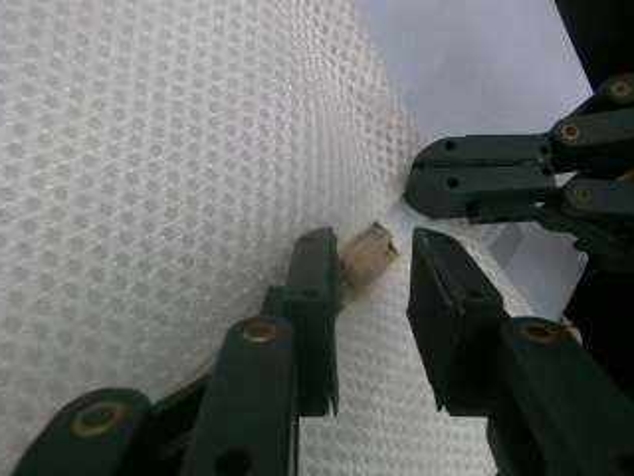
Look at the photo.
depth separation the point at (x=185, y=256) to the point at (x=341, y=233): 1.0 inches.
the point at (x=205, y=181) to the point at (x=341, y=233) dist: 1.4 inches.
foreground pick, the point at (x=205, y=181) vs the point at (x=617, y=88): The point at (x=205, y=181).
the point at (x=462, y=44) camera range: 7.3 inches.
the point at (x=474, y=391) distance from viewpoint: 2.9 inches.
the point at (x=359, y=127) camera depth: 5.1 inches.
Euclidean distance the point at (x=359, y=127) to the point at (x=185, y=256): 2.8 inches.
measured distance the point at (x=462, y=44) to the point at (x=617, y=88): 2.9 inches.
